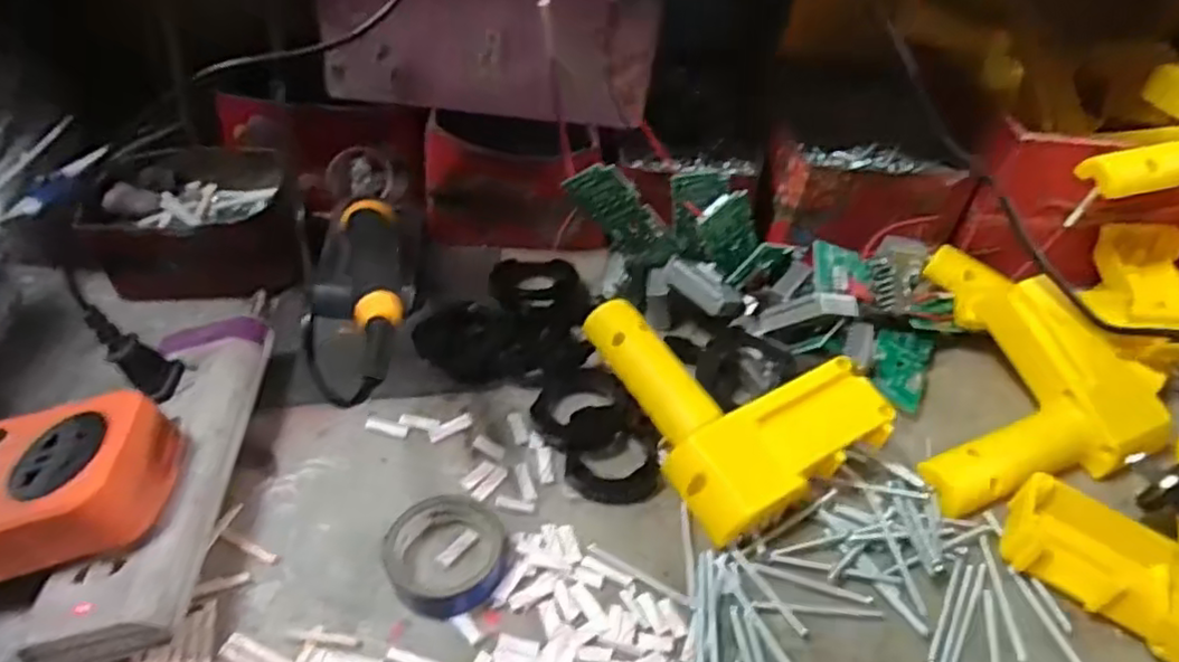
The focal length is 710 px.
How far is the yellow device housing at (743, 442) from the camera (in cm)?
39.8
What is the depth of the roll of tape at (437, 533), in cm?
32.9
